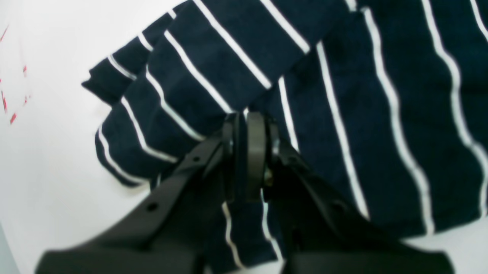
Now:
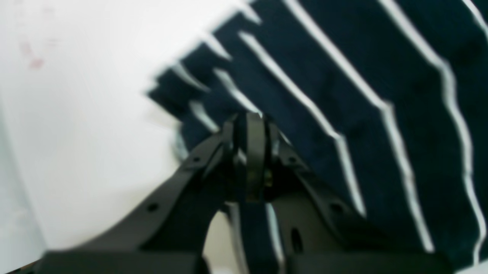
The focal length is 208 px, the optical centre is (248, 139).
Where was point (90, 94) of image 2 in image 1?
[55, 144]
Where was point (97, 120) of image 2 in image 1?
[61, 169]
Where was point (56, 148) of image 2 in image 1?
[22, 198]
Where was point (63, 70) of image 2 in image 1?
[29, 121]
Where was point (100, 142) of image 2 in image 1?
[64, 191]
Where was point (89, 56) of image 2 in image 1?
[53, 108]
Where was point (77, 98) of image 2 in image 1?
[43, 148]
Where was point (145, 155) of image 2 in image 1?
[107, 202]
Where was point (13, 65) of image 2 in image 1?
out of view
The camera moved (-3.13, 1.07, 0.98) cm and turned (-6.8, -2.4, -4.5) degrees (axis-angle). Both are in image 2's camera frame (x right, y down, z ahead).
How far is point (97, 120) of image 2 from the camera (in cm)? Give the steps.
In image 1: (61, 169)
Lens distortion: small
Corrected for the turn = (61, 169) rotated by (6.8, 2.4, 4.5) degrees = (76, 130)
Shift in x = 76 − 97 = -21 px
Pixels from centre = 76 − 248 = -172 px
Depth = (focal length × move right − pixels from centre × move ahead) / shift = (208 × (-3.13) − (-172) × 0.98) / (-21) = (-651.04 − (-168.56)) / (-21) = -482.48 / (-21) = 23.0 cm
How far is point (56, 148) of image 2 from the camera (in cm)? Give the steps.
In image 1: (22, 198)
Lens distortion: too large to triangulate
Depth by eye ≈ 27.6 cm
